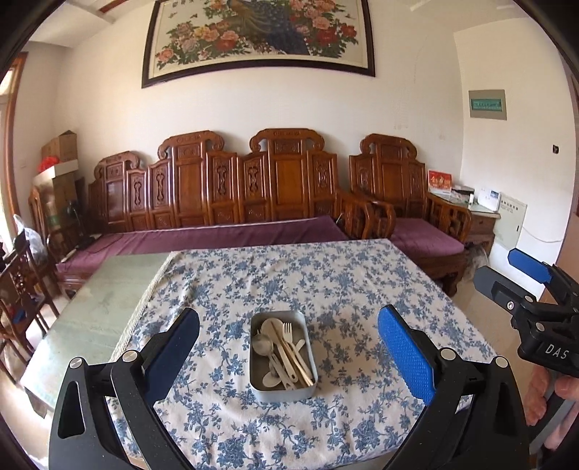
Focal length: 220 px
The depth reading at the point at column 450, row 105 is 1.4 metres.
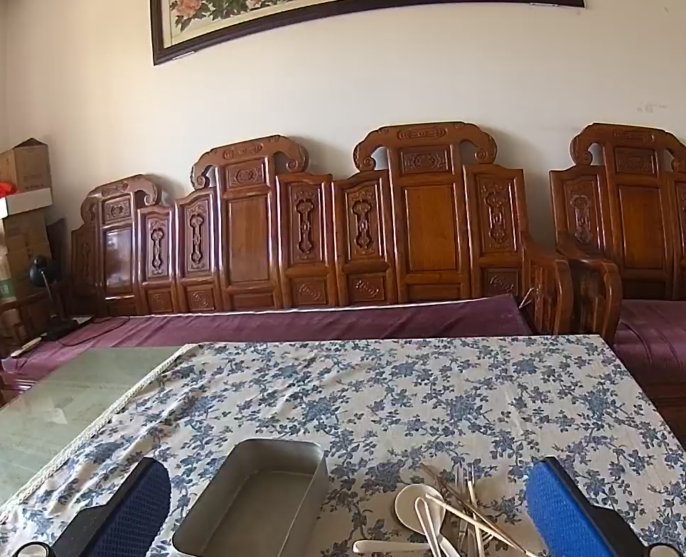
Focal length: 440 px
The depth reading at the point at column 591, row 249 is 1.4 metres.
